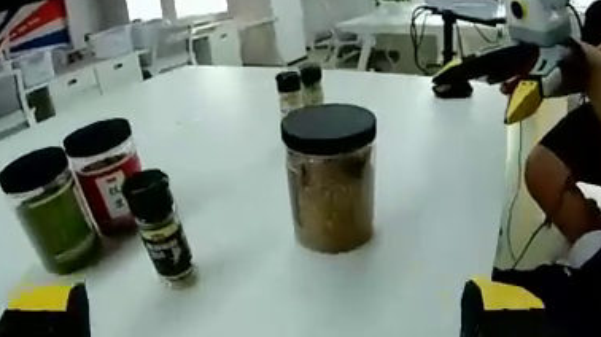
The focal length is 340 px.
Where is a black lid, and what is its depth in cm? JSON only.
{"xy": [323, 129], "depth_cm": 27.3}
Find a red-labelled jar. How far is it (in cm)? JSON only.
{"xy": [100, 148], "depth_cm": 32.7}
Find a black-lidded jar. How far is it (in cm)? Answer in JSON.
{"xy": [147, 188], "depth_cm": 24.2}
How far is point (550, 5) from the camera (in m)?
0.264
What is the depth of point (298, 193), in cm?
29.5
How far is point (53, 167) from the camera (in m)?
0.287
